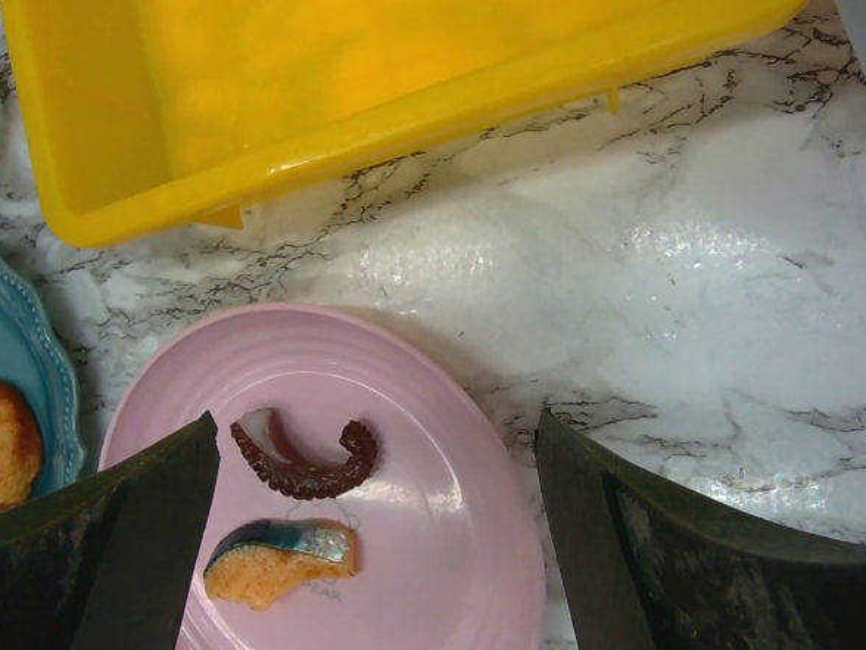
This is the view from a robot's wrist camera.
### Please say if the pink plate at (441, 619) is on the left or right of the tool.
Confirmed: right.

